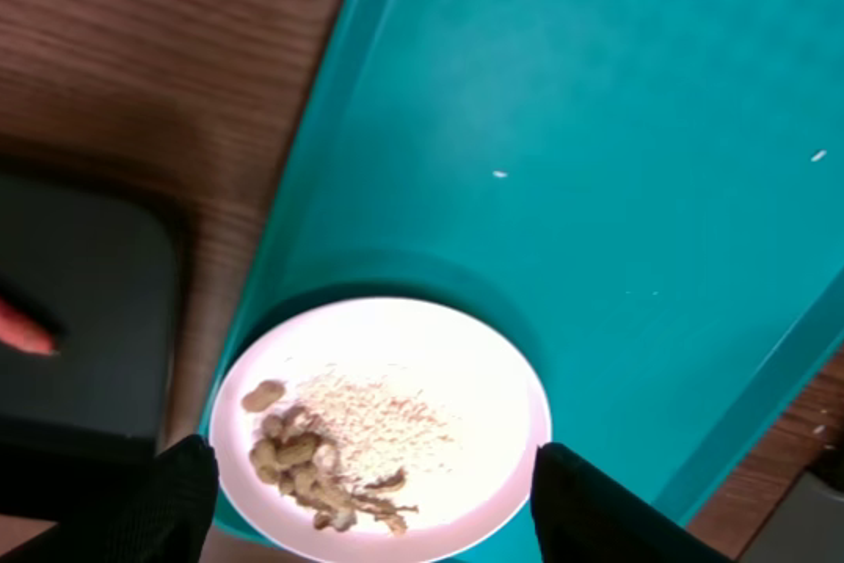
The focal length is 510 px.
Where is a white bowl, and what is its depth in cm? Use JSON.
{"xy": [403, 333], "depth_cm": 26.5}
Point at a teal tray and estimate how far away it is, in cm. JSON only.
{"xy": [560, 173], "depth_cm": 24.3}
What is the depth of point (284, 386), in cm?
27.9
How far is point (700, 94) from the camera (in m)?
0.23
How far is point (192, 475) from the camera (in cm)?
8.4
